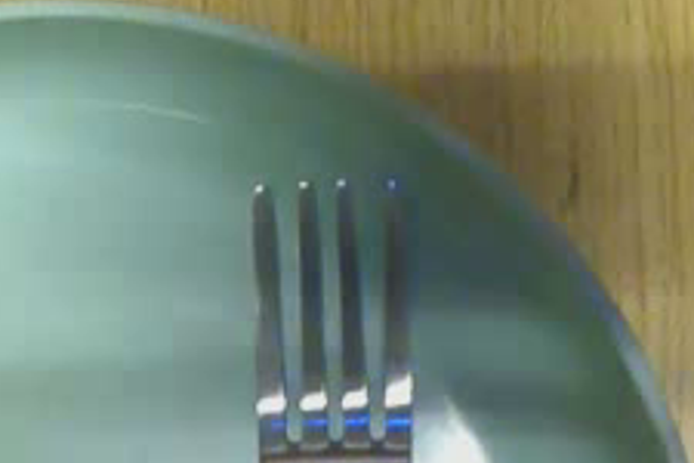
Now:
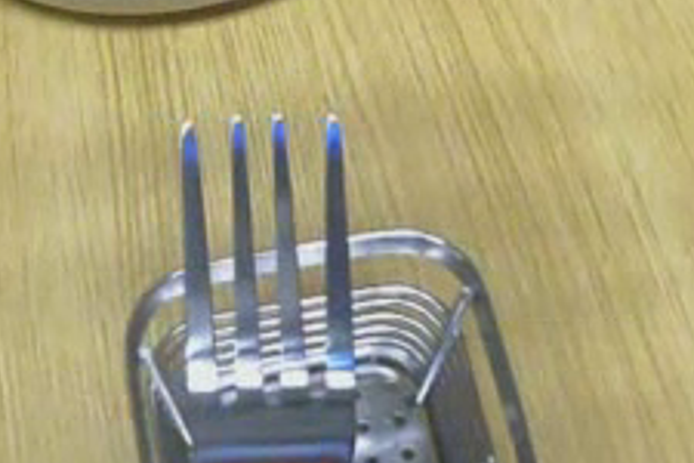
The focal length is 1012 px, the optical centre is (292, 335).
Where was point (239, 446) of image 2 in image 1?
moved
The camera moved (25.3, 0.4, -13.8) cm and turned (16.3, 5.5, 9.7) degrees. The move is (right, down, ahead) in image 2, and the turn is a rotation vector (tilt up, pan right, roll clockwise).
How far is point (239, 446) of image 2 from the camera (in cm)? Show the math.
Match in image 1: it moved, so can't triangulate
Estimated depth ≈ 14.6 cm
